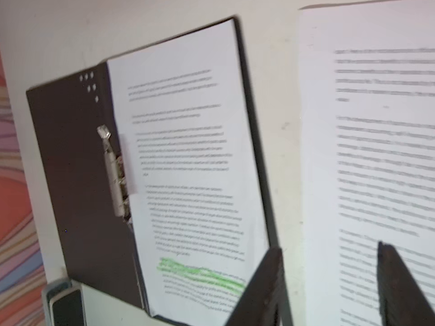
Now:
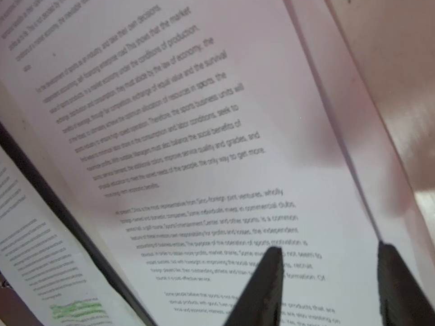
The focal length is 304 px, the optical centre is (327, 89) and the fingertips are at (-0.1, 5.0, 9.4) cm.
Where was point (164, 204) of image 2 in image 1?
[411, 250]
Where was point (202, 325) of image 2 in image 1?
out of view
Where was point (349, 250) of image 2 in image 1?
out of view
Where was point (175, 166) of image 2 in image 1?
out of view
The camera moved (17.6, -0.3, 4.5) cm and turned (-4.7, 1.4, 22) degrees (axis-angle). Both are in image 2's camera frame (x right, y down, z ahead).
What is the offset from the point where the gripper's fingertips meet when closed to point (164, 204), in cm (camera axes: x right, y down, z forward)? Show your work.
Match in image 1: (411, 250)
Lens distortion: small
With the camera's turn undone = (411, 250) rotated by (4.7, -1.4, -22) degrees = (448, 179)
Parallax in x = 448 - 164 = 284 px
Pixels from centre = 448 - 327 = 121 px
Depth = (focal length * move right - pixels from centre * move ahead) / parallax = (304 * 17.6 - 121 * 4.5) / 284 = (5350.4 - 544.5) / 284 = 4805.9 / 284 = 16.9 cm
Right of the camera ≈ -9.0 cm
Down from the camera ≈ 6.0 cm
Offset = (right, down, depth) - fingertips = (-9.0, 6.0, 16.9) - (-0.1, 5.0, 9.4) = (-8.9, 1.0, 7.5) cm
Between the fingers? no
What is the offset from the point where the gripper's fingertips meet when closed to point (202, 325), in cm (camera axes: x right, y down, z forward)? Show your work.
Match in image 1: out of view, so can't triangulate
Depth by eye ≈ 20.7 cm
Right of the camera ≈ -8.5 cm
Down from the camera ≈ 15.1 cm
Offset = (right, down, depth) - fingertips = (-8.5, 15.1, 20.7) - (-0.1, 5.0, 9.4) = (-8.4, 10.1, 11.3) cm
Between the fingers? no
